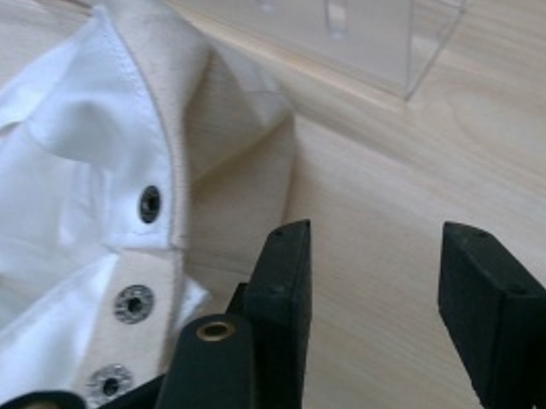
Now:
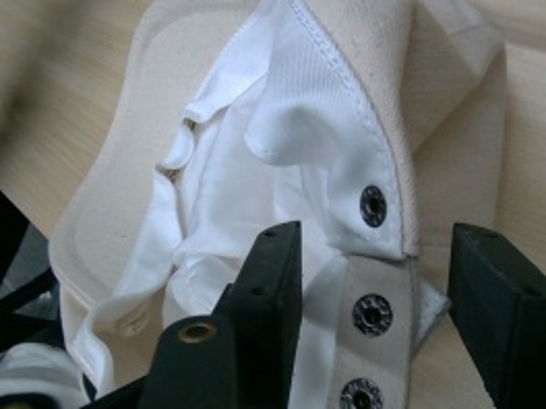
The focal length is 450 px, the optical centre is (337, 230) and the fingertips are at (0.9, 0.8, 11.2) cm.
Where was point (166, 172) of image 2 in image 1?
out of view
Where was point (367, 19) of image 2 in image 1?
[167, 49]
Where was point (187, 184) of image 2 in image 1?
out of view
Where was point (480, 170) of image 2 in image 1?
[264, 210]
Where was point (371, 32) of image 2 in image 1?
[168, 58]
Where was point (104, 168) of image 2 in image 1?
out of view
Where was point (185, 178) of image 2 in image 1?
out of view
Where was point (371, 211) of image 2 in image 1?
[148, 209]
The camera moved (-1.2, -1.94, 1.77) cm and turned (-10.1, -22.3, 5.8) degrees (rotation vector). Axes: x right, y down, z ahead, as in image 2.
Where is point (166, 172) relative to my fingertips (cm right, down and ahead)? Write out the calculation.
Same point in image 1: out of view, so can't triangulate
Estimated depth ≈ 26.4 cm
Right of the camera = (x - centre x) · depth / focal length = (166 - 337) · 26.4 / 450 = -10.0 cm
Down from the camera = (y - centre y) · depth / focal length = (172 - 230) · 26.4 / 450 = -3.4 cm
From the fingertips = (right, down, depth) - fingertips = (-10.0, -3.4, 26.4) - (0.9, 0.8, 11.2) = (-10.9, -4.2, 15.2) cm
If I closed now, would that point be between the fingertips? no
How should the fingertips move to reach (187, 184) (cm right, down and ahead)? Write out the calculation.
Same point in image 1: out of view, so can't triangulate
Estimated depth ≈ 25.3 cm
Right of the camera = (x - centre x) · depth / focal length = (187 - 337) · 25.3 / 450 = -8.4 cm
Down from the camera = (y - centre y) · depth / focal length = (184 - 230) · 25.3 / 450 = -2.6 cm
From the fingertips = (right, down, depth) - fingertips = (-8.4, -2.6, 25.3) - (0.9, 0.8, 11.2) = (-9.3, -3.4, 14.1) cm
If I closed now, would that point be between the fingertips? no
